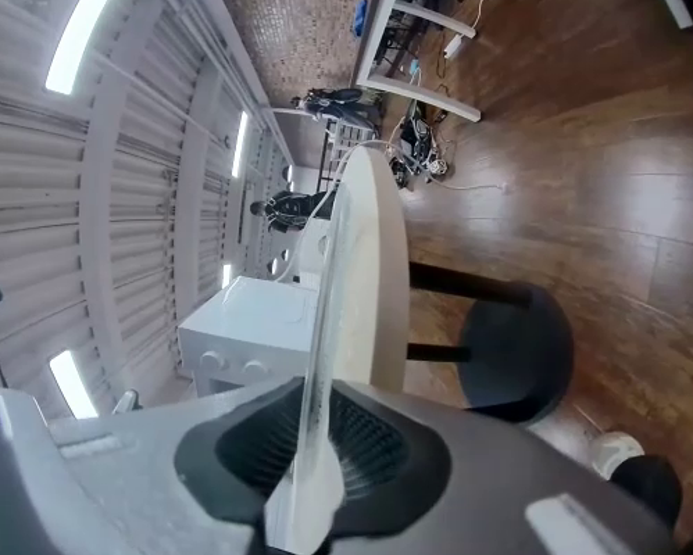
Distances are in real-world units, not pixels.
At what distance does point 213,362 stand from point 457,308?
1.01m

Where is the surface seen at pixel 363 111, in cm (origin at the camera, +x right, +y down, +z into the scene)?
(34.5, -273.3, 298.7)

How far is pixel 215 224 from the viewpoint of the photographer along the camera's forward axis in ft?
11.71

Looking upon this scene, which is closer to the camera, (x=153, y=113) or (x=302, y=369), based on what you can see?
(x=302, y=369)

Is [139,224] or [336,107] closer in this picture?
[139,224]

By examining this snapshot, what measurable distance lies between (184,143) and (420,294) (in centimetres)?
332.5

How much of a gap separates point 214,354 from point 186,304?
3.26 meters

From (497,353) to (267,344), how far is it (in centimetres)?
77.4

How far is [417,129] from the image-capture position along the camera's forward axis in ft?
4.59

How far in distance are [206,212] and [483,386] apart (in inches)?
163.68

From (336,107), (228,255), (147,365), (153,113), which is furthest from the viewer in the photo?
(228,255)

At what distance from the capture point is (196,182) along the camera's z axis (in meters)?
2.24

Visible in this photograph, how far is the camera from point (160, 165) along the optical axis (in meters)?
1.77

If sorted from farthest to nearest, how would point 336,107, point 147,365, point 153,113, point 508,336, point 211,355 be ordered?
point 336,107, point 147,365, point 153,113, point 508,336, point 211,355

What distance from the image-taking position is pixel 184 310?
8.693 ft

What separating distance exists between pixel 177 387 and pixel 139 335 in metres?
1.21

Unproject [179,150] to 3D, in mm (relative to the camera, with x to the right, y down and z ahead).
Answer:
(-2160, -1730, 2033)

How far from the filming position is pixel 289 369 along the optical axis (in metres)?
0.29

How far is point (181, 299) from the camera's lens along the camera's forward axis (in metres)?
2.60

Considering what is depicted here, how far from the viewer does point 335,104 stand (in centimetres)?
290.0

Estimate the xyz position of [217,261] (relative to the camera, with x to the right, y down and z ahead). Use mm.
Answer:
(-2703, -347, 3919)

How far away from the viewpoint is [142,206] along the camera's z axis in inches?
64.98
